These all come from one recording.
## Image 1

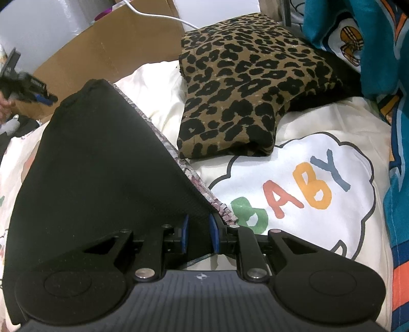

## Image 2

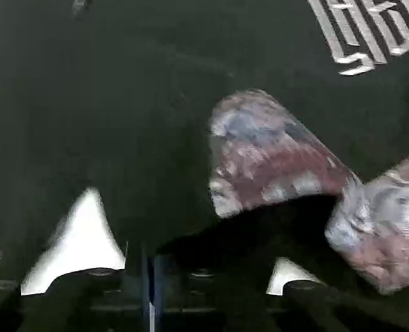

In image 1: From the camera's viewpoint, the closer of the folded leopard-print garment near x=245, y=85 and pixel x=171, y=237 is pixel x=171, y=237.
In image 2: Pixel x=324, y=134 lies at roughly 235 mm from the camera.
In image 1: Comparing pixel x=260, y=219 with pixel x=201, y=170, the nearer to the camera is pixel x=260, y=219.
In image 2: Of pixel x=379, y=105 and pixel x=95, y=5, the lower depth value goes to pixel x=379, y=105.
